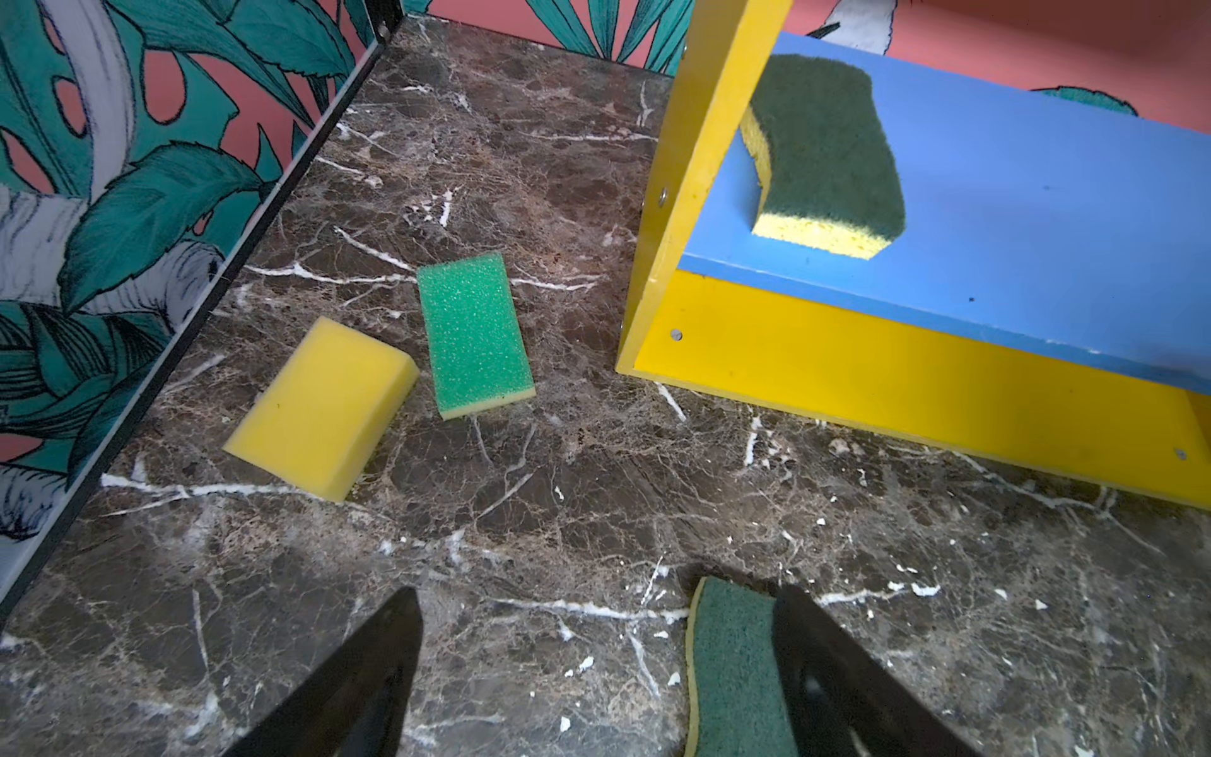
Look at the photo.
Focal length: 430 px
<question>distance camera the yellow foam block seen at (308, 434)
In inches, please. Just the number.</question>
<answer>10.6</answer>
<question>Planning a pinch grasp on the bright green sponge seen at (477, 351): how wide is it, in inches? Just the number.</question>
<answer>2.6</answer>
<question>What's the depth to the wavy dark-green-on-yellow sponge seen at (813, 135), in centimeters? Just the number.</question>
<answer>21.9</answer>
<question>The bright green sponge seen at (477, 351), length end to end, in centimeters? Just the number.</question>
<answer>11.6</answer>
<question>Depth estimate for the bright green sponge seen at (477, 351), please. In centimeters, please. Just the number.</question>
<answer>31.3</answer>
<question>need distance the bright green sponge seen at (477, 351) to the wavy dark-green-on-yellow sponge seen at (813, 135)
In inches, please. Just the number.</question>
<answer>9.5</answer>
